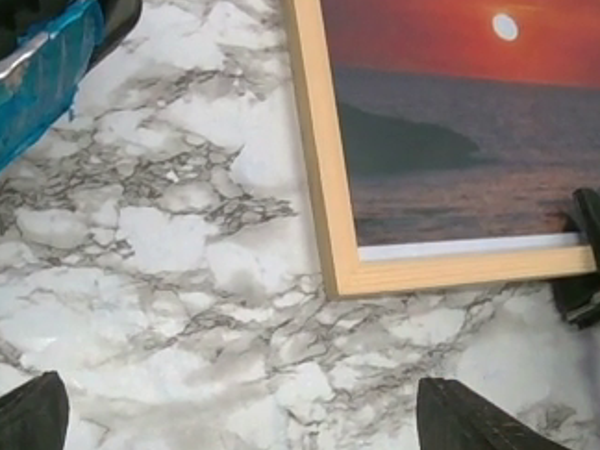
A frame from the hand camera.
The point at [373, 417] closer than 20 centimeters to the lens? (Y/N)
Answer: N
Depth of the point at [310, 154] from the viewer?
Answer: Measured from the camera, the point at [310, 154] is 50.8 centimeters away.
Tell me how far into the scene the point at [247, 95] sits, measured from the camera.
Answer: The distance from the camera to the point at [247, 95] is 50.3 centimeters.
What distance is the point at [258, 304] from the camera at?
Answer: In camera coordinates, the point at [258, 304] has a depth of 46.6 centimeters.
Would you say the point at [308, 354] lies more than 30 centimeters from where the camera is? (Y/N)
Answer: Y
